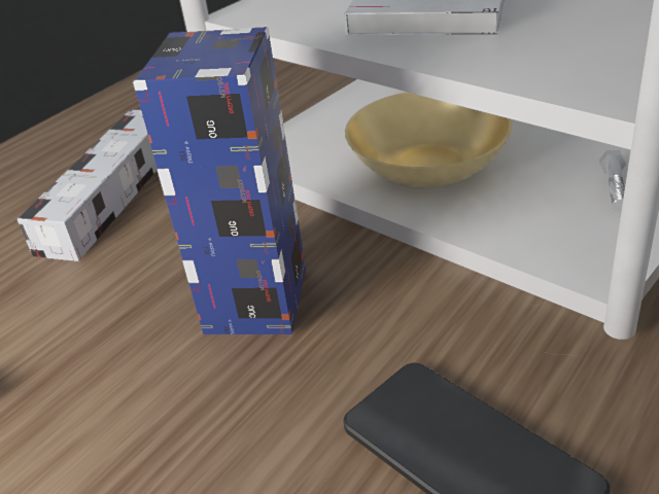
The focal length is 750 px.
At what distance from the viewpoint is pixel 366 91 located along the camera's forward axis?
2.721ft

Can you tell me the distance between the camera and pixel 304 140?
0.753 meters

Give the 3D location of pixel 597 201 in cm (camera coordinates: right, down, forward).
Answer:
(22.0, -3.8, 61.7)

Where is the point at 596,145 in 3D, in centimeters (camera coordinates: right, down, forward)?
(24.4, -9.2, 68.7)

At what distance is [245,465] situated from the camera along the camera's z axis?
18.18 inches

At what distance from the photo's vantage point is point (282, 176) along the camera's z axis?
0.527 m

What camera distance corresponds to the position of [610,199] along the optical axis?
61.8 cm

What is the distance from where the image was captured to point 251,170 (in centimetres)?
46.9

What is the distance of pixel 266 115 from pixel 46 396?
0.250 metres

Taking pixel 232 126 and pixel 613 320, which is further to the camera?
pixel 613 320

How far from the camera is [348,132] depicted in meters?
0.669

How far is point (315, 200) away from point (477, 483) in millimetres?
323

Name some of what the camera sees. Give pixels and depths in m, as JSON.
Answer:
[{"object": "bolt", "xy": [614, 176], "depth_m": 0.618}, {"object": "bowl", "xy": [424, 139], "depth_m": 0.716}, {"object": "phone", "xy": [460, 442], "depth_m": 0.449}, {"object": "box", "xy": [91, 192], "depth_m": 0.664}]

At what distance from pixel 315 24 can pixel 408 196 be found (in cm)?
16.4

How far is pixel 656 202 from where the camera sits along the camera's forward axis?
0.449 meters

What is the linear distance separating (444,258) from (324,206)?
0.418ft

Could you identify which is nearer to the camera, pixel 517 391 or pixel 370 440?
pixel 370 440

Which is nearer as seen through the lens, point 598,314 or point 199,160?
point 199,160
